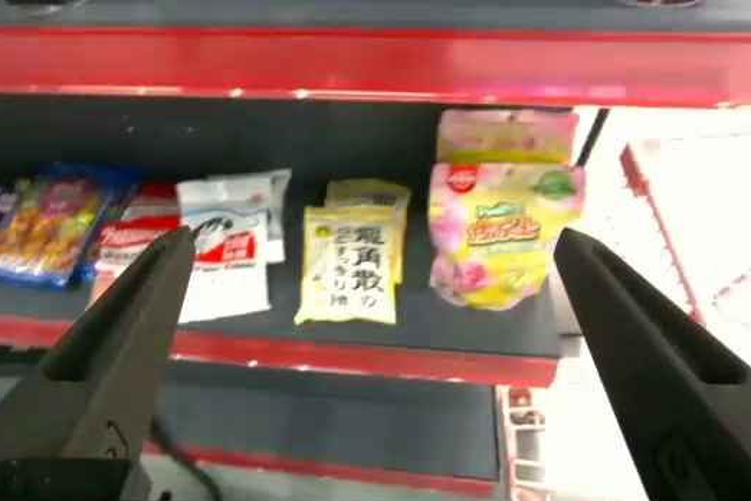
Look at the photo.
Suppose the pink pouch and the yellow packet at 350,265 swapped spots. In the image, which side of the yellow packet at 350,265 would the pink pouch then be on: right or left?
left

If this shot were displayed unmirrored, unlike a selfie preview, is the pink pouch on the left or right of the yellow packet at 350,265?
right

